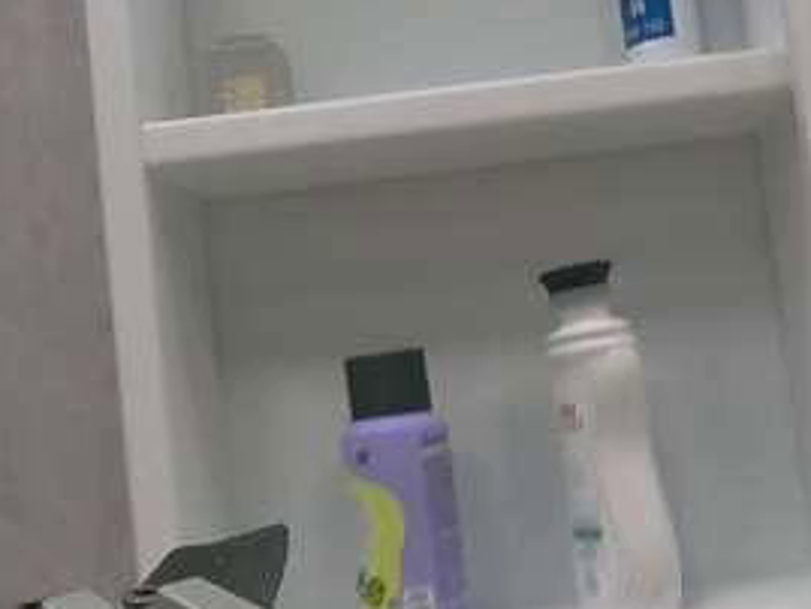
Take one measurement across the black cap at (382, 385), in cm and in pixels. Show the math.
Actual span ≈ 3.3 cm
Edge pixels: (348, 390), (425, 379)
Span in the image = sqrt((425 - 348)^2 + (390 - 379)^2) = 78 px
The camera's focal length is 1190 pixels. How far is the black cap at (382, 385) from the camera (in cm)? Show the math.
Distance from the camera = focal length * actual span / span in the image = 1190 * 3.3 / 78 = 50.3 cm
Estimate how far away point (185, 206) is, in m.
0.529
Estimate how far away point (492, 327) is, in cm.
56.8
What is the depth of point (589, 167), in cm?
57.1
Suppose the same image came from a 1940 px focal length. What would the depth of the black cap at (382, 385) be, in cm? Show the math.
Distance from the camera = focal length * actual span / span in the image = 1940 * 3.3 / 78 = 82.1 cm
